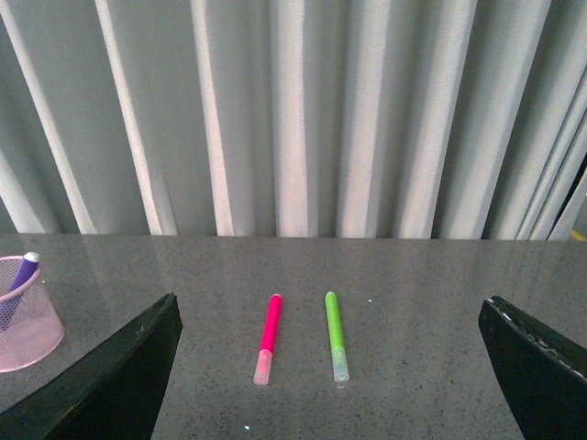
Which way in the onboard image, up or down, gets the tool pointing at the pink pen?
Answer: Down in the wrist-cam view.
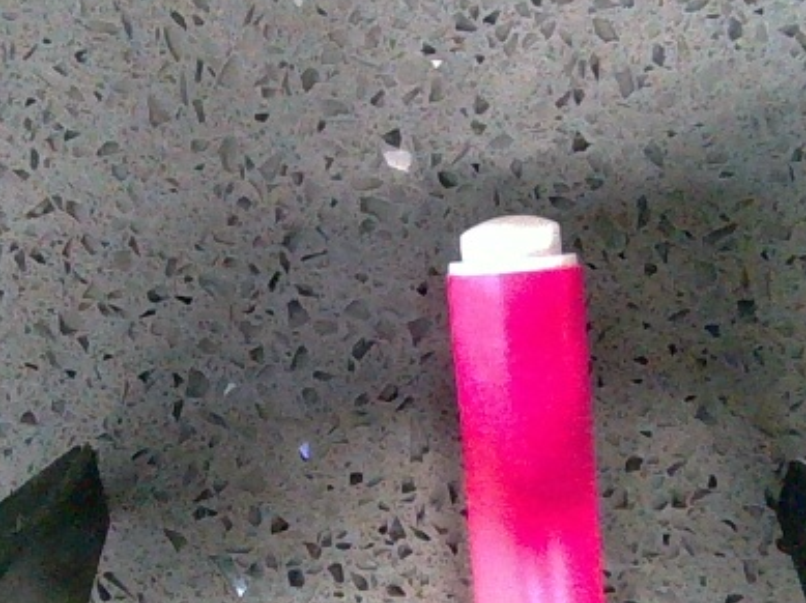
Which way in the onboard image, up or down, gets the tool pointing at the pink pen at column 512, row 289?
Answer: Up in the wrist-cam view.
